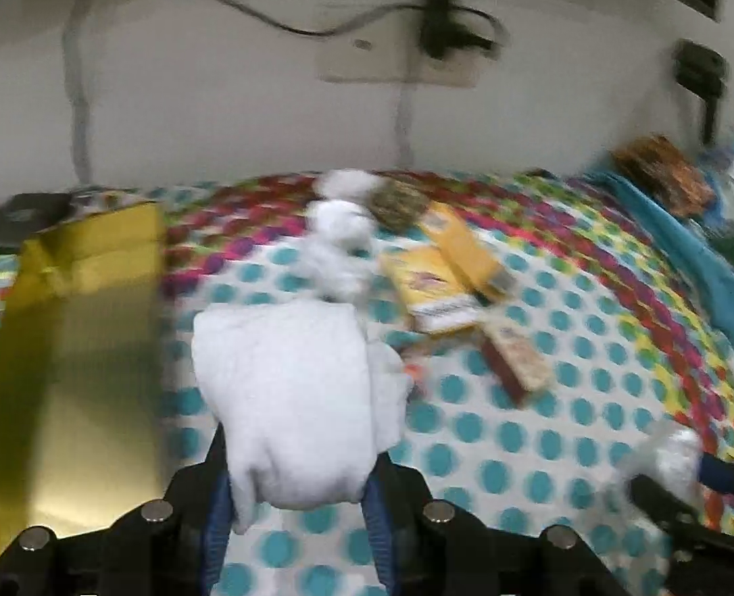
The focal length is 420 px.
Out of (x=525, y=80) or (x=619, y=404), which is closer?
(x=619, y=404)

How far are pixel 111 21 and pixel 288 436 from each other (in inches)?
17.61

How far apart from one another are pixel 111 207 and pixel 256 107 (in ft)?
0.695

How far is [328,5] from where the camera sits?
33.9cm

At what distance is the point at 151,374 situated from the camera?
280 millimetres

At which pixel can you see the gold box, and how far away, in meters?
(67,382), 0.265 meters

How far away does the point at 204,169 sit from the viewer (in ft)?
1.501

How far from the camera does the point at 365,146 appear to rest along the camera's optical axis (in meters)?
0.472

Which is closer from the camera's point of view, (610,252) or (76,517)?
(76,517)

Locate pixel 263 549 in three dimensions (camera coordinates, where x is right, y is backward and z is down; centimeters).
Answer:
(-5.8, -21.2, 15.2)

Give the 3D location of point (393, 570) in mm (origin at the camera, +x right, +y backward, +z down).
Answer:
(7, -65, 50)

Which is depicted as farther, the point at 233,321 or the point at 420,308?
the point at 420,308

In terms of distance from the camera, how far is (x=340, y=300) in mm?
329

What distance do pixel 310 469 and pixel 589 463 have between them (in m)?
0.258

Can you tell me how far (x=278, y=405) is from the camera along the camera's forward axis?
99mm

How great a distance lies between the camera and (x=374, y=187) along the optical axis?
40.2 cm

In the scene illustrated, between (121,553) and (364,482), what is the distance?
0.207 feet

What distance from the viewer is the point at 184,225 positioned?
1.334ft
